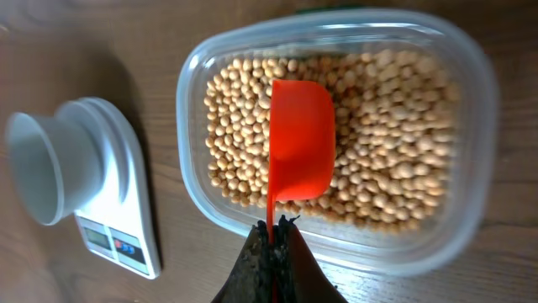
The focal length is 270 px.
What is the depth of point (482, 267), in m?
0.167
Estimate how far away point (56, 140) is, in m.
0.257
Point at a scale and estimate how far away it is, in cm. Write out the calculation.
Pixel: (113, 217)
Endpoints: (91, 98), (124, 267)
Size in pixels = sqrt((124 - 91)^2 + (267 - 98)^2) = 172 px
Real size: about 22.2 cm
Distance = focal length * real size / size in pixels = 270 * 22.2 / 172 = 34.8 cm
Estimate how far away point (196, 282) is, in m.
0.313
